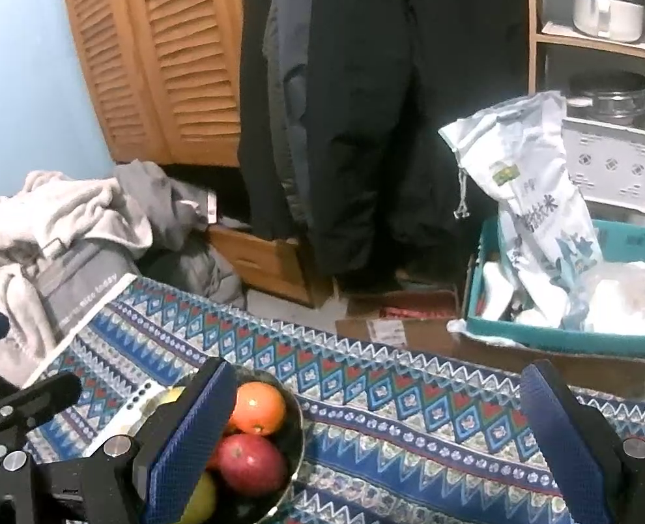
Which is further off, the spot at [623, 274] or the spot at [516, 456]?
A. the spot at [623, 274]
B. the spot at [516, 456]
A. the spot at [623, 274]
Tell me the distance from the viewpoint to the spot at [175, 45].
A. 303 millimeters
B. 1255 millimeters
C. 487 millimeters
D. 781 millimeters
D. 781 millimeters
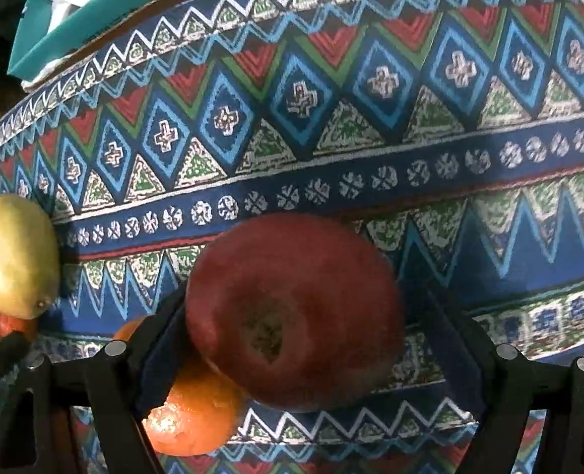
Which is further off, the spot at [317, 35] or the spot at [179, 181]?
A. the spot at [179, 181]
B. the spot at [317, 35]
A. the spot at [179, 181]
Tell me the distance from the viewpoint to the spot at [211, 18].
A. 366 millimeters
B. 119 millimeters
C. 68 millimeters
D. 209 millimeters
B. 119 millimeters
